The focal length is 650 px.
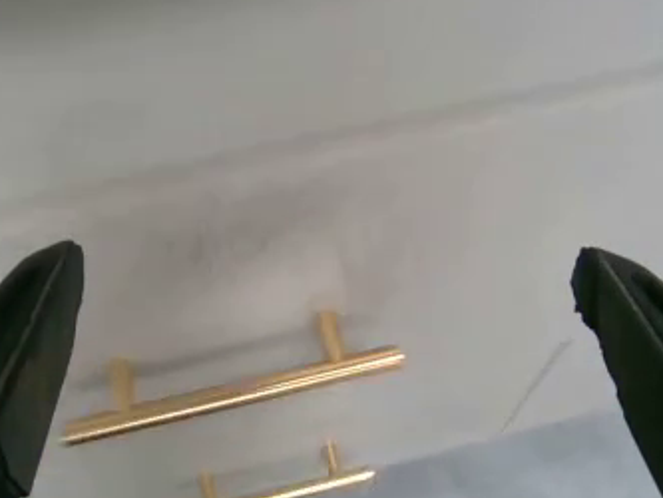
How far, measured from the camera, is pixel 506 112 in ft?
0.927

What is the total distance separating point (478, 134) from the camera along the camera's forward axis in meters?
0.287

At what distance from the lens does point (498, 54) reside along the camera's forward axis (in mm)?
253

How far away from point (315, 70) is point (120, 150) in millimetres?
73

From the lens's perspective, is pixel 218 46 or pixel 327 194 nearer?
pixel 218 46

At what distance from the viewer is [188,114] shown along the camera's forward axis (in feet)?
0.735

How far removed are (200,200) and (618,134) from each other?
198 mm

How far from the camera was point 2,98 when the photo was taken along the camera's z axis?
0.631 feet

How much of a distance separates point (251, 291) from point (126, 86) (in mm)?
147

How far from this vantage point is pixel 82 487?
0.494m

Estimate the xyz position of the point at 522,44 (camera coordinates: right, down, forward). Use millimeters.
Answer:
(71, -77, 254)

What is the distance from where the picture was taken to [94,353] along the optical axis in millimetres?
329

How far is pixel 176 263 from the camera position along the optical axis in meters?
0.290

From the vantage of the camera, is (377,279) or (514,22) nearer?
(514,22)

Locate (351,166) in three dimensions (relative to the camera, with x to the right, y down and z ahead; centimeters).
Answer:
(0.8, -3.4, 27.6)

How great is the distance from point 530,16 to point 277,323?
202 millimetres

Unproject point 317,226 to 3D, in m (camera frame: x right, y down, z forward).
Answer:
(-0.007, -0.010, 0.302)

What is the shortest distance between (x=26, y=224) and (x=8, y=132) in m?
0.045

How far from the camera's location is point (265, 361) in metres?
0.395
